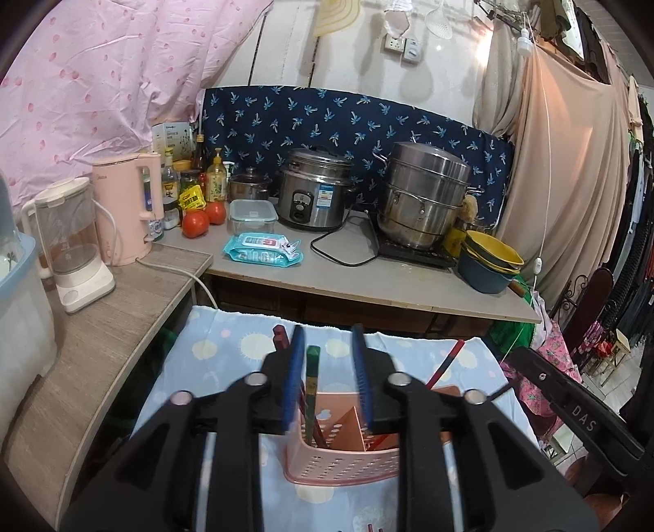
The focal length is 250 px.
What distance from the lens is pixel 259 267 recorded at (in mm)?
606

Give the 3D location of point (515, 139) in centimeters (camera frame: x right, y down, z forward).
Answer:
(88.2, -59.2, 82.1)

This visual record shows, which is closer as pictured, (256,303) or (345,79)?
(256,303)

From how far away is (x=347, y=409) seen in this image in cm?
23.2

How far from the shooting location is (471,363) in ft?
1.537

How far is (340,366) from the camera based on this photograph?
41.6 centimetres

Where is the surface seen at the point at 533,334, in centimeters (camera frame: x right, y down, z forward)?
(84.7, 28.5, 74.9)

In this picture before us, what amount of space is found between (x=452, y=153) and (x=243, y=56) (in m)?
1.077

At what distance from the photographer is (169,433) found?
1.90 inches

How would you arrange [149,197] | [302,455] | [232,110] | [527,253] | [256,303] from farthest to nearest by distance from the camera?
[527,253] > [232,110] > [256,303] > [149,197] > [302,455]

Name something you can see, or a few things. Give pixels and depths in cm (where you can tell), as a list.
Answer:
- grey worktop (367, 281): 64.5 cm
- pink perforated utensil basket (338, 463): 18.4 cm
- green-tipped chopstick (313, 380)
- wooden side counter (122, 310): 34.2 cm
- light blue cloth (228, 347): 39.6 cm

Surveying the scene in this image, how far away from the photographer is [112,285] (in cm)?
36.6

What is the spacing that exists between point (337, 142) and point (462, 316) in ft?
2.721

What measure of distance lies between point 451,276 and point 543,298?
0.824 metres

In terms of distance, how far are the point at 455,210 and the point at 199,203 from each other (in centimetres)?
87.2

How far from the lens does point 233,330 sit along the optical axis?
434 millimetres

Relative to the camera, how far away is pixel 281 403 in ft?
0.232

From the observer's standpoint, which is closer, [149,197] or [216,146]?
[149,197]
